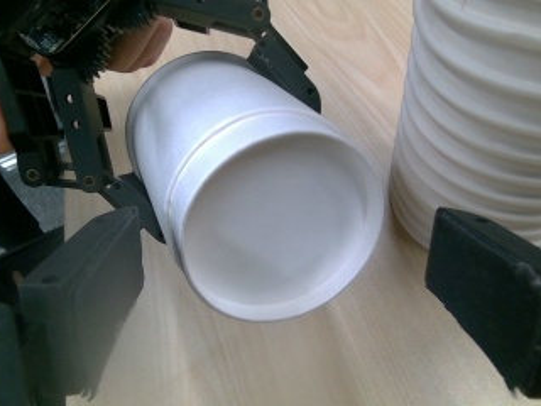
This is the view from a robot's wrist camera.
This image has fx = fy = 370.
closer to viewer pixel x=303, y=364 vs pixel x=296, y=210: pixel x=296, y=210
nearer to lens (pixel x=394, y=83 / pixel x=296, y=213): pixel x=296, y=213
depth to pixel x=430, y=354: 17 centimetres
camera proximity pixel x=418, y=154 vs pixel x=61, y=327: pixel x=61, y=327
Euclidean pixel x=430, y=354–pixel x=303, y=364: 6 centimetres
